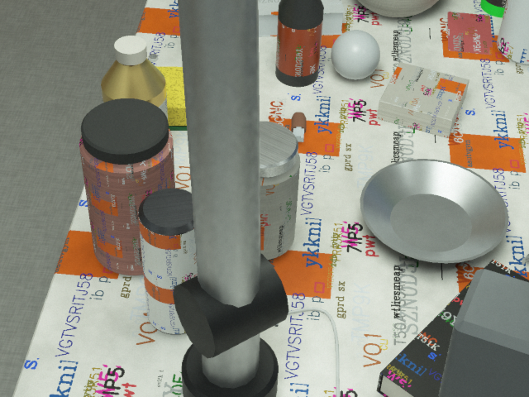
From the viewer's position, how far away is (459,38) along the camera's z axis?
1.18m

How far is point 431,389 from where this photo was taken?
77.0 centimetres

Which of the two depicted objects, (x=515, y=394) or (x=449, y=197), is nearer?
(x=515, y=394)

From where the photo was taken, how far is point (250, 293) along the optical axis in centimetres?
68.6

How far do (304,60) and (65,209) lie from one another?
3.002ft

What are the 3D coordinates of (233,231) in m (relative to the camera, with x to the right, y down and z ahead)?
(-0.021, 0.022, 0.639)

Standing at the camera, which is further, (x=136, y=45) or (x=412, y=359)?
(x=136, y=45)

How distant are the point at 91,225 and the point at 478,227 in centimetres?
37.3

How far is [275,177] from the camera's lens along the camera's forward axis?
828mm

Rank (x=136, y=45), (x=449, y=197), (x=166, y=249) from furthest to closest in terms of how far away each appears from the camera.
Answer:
(x=449, y=197), (x=136, y=45), (x=166, y=249)

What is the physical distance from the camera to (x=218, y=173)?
1.982 ft

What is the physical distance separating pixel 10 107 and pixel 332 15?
1122 mm

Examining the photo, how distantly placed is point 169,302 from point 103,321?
0.08 m

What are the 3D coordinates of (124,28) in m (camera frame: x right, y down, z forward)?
(-0.340, -0.412, 2.306)

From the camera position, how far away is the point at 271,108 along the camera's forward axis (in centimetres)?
106.6

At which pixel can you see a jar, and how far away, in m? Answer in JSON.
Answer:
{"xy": [123, 175], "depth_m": 0.788}

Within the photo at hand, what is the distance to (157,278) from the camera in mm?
783

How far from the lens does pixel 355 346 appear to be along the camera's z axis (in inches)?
32.75
